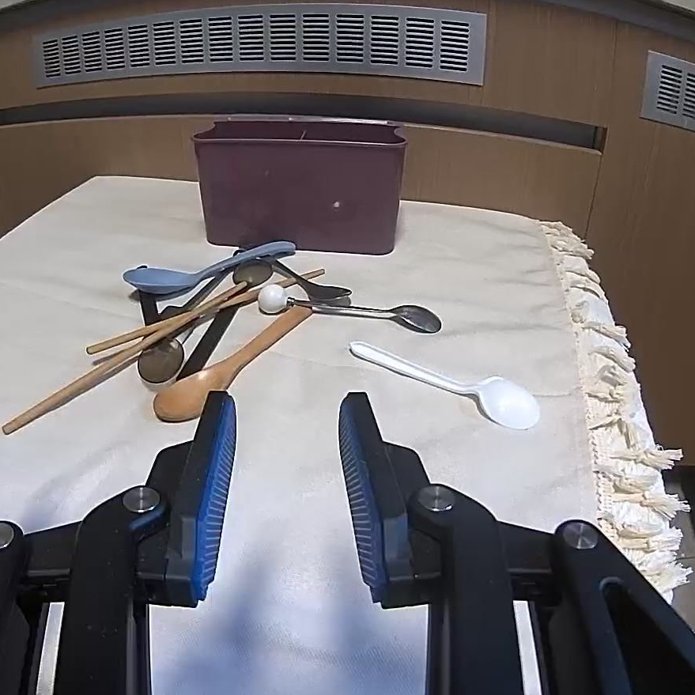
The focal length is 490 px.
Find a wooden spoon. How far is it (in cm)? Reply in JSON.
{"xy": [180, 402], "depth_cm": 27.6}
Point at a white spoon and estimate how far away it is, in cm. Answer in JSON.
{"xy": [506, 402], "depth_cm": 26.8}
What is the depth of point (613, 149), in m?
0.45
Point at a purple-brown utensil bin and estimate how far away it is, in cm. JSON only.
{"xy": [317, 185], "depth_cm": 41.7}
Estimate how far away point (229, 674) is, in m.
0.15
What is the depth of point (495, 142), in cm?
49.3
